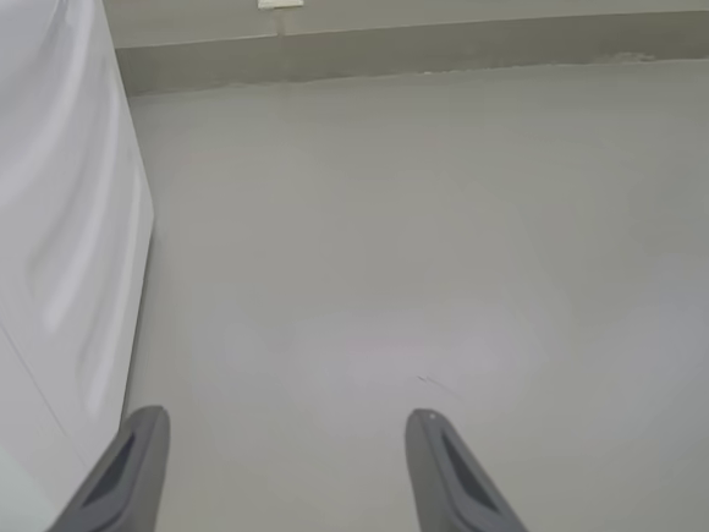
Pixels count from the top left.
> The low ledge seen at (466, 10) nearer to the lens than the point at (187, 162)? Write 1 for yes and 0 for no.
0
